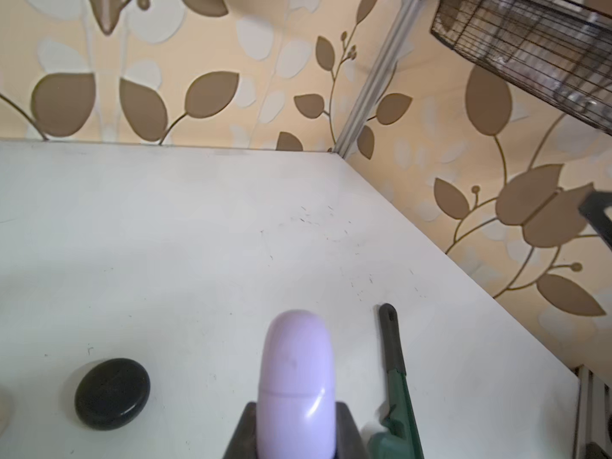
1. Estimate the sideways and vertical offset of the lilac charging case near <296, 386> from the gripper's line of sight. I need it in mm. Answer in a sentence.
The offset is 0 mm to the right and 31 mm up.
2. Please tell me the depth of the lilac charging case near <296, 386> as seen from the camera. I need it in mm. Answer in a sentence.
I'd say 68 mm.
